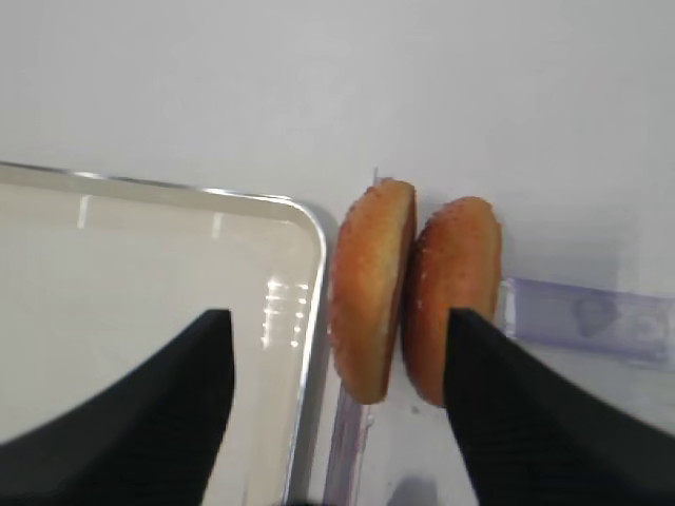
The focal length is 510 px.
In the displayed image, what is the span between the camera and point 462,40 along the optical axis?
0.980 ft

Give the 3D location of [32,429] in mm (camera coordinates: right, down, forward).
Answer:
(-182, 114, 306)

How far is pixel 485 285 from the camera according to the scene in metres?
0.192

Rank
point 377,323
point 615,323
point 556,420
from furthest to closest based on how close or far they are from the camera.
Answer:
point 615,323 > point 377,323 > point 556,420

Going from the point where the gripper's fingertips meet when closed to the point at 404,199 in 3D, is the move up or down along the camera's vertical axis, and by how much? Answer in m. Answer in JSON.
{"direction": "up", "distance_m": 0.039}

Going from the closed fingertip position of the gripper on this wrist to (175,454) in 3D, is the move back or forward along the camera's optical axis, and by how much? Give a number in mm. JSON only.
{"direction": "back", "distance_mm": 40}

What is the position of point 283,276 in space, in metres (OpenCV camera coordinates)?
(-0.033, 0.023, 0.296)

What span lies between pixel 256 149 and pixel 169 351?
0.734ft

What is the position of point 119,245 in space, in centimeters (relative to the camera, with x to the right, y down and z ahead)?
(-13.2, 0.5, 30.9)

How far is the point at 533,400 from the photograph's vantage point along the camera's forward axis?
0.259ft

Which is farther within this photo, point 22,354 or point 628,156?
point 22,354

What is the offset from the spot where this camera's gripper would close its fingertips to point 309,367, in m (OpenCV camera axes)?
(-0.016, 0.045, 0.153)

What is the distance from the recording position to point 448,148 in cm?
29.3

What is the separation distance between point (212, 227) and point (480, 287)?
17.2 centimetres

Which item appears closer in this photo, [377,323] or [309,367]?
[377,323]

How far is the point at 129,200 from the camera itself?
1.018 feet

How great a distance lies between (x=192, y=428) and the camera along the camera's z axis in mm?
91

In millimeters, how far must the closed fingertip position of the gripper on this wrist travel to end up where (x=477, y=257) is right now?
90

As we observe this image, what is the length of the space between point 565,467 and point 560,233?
0.782 ft

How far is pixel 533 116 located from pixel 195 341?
249 mm

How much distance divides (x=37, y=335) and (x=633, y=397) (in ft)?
1.103

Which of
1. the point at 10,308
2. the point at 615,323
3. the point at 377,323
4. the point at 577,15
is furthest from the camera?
the point at 10,308

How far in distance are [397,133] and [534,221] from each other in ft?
0.299

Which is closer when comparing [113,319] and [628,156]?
[628,156]

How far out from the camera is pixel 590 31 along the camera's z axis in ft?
0.957

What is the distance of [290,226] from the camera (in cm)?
29.9

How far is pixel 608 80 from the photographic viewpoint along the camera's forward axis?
286mm
